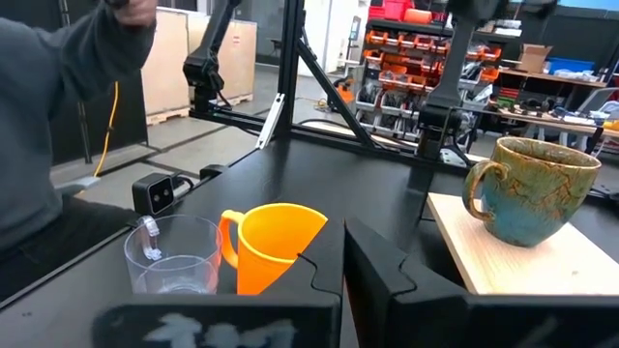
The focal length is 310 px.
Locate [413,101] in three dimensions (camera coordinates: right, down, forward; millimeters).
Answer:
(686, -491, 2074)

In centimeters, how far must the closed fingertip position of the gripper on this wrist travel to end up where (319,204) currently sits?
38.6

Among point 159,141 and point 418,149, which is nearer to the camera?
point 418,149

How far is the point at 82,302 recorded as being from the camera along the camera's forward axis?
10.81 inches

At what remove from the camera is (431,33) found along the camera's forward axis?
1909mm

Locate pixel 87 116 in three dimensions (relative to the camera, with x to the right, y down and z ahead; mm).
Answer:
(-1422, -374, 1981)

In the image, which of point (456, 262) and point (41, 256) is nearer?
point (456, 262)

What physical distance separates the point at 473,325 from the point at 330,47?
481.4cm

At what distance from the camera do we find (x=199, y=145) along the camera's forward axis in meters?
2.602

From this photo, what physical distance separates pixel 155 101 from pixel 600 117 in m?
3.376

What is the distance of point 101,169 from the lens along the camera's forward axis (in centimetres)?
201.5

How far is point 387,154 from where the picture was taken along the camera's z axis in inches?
28.87

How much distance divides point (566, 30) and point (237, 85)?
354.3 centimetres

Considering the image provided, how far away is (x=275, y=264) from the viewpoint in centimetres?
23.8

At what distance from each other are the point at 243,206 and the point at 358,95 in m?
1.941

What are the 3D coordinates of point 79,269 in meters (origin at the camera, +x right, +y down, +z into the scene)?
(-0.228, 0.093, 0.307)

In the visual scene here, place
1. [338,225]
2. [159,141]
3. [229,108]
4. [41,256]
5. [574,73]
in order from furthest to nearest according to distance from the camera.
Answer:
1. [574,73]
2. [159,141]
3. [229,108]
4. [41,256]
5. [338,225]

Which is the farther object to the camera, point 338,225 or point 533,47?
point 533,47

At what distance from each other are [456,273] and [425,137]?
38.3 cm

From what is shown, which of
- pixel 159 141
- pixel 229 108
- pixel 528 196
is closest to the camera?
pixel 528 196

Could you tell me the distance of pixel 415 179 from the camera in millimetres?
644

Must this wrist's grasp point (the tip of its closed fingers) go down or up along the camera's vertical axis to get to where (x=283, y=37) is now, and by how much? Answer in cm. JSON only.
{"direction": "up", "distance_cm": 32.4}

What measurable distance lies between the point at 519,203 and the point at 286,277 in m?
0.366

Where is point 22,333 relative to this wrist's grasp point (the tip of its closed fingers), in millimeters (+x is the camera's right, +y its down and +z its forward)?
(-235, 105, 134)

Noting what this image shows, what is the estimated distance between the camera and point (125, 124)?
2.237m

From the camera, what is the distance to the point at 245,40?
341.0 centimetres

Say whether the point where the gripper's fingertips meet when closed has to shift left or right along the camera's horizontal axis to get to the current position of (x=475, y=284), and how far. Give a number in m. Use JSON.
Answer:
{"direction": "right", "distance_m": 0.151}
